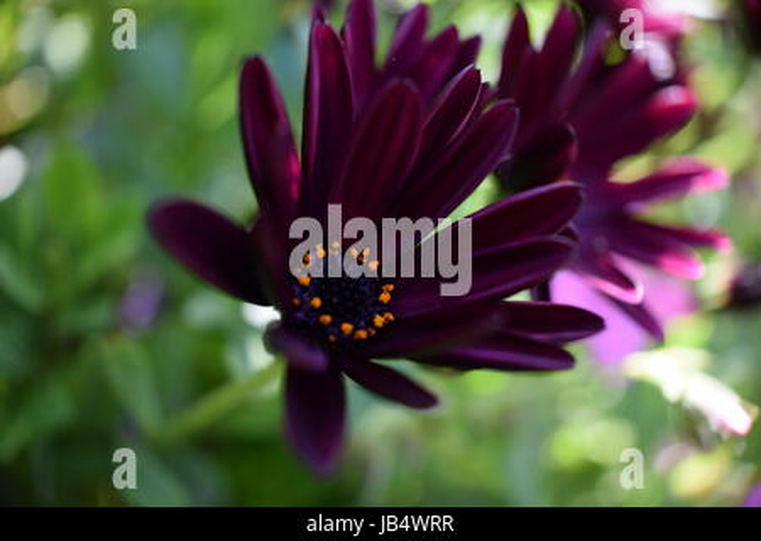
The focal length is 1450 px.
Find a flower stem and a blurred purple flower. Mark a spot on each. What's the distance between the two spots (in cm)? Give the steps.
Flower stem: at (217, 404), depth ≈ 19.7 cm
Blurred purple flower: at (594, 146), depth ≈ 21.1 cm
Difference across the image ≈ 6.4 cm
Depth difference = 21.1 - 19.7 = 1.4 cm
Distance = √(difference across the image² + depth difference²) = √(6.4² + 1.4²) = 6.6 cm
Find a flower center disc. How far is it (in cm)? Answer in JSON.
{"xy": [342, 301], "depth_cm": 19.4}
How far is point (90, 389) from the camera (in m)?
0.224
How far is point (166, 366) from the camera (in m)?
0.230
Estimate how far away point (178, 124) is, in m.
0.257
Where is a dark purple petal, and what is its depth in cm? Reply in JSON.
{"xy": [325, 114], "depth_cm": 17.9}
